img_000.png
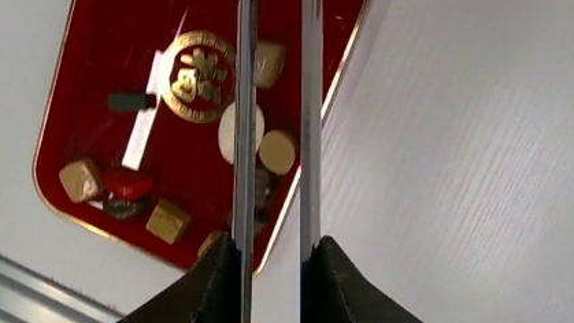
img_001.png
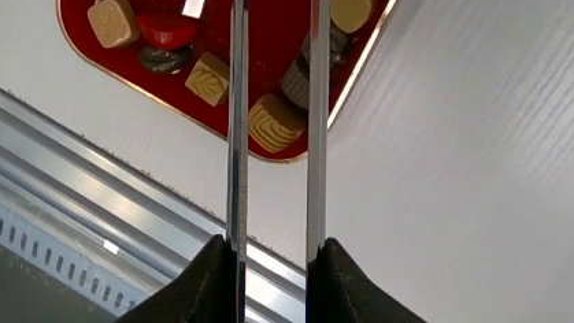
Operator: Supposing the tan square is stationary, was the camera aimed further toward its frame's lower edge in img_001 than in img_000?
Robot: yes
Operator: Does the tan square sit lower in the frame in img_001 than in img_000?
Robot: no
